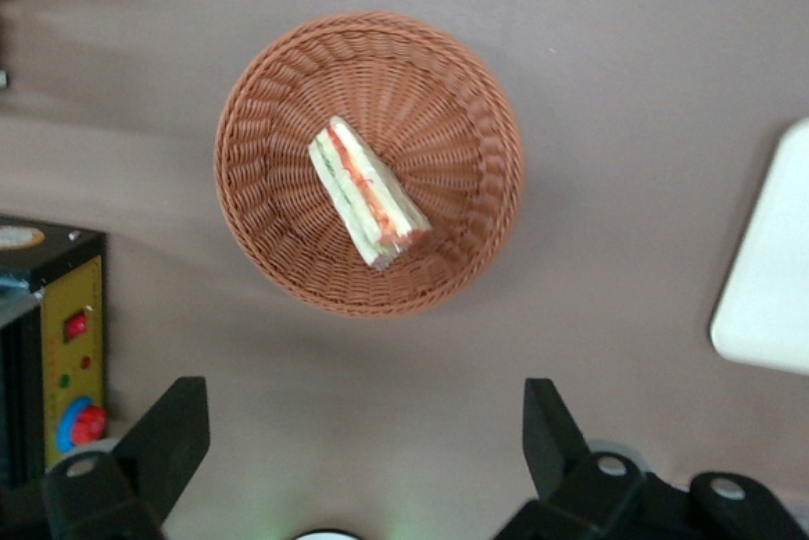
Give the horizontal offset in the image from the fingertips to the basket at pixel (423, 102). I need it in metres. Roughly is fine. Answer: Right by 0.03 metres.
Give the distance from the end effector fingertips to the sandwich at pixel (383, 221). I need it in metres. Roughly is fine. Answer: Around 0.30 metres.
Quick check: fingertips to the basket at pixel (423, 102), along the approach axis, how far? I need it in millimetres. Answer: Around 389 millimetres.
